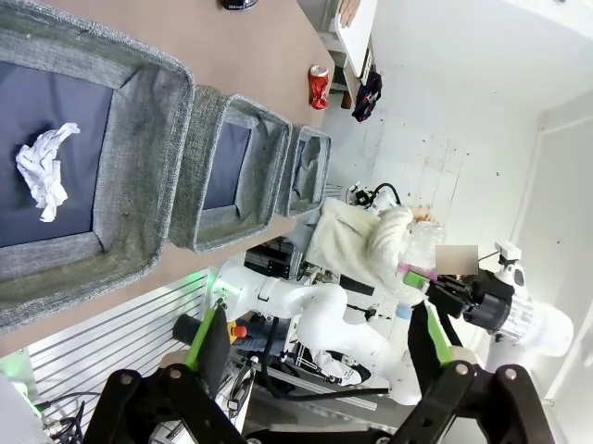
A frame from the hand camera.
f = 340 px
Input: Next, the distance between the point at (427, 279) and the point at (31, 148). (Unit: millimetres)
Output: Looks like 531 mm.
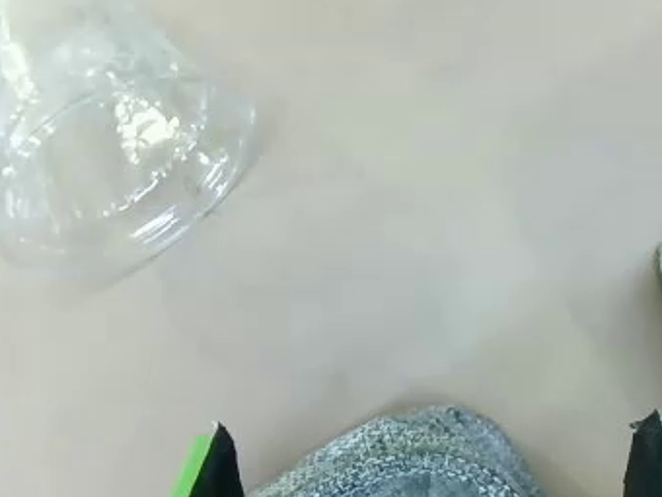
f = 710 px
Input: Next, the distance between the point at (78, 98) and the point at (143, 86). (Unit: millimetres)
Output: Looks like 29 mm.
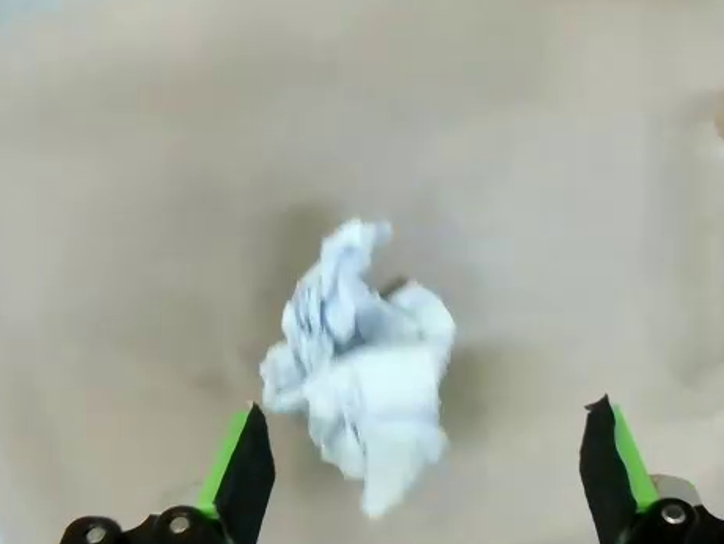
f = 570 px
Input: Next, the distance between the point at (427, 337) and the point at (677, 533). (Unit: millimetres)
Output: Looks like 81 mm.
